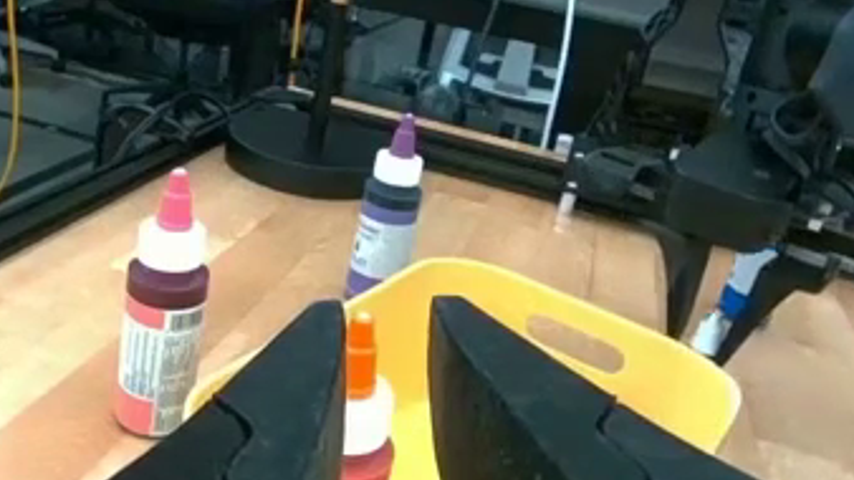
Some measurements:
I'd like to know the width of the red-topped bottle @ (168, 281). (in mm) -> 32 mm.
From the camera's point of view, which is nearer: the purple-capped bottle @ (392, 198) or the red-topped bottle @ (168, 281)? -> The red-topped bottle.
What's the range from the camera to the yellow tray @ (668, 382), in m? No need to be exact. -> 0.35 m.
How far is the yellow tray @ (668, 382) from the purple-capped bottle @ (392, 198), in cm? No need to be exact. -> 19 cm.
